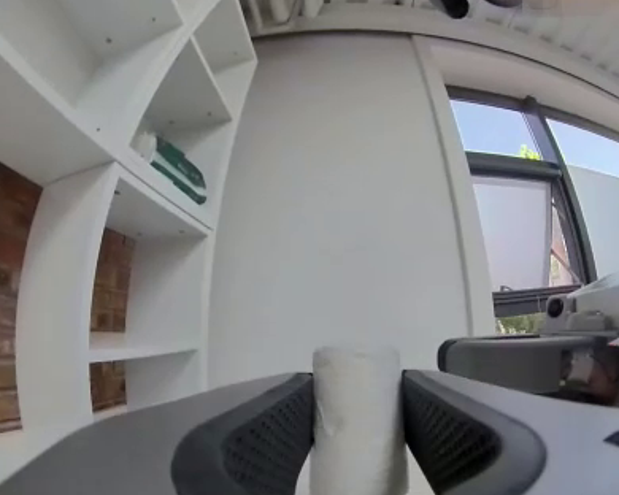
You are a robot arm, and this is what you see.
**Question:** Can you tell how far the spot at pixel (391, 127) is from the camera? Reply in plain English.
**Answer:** About 99.3 cm.

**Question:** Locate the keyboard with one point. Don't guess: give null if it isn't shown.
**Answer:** null

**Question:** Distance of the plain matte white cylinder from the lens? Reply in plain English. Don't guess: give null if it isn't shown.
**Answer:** Maybe 8.9 cm.

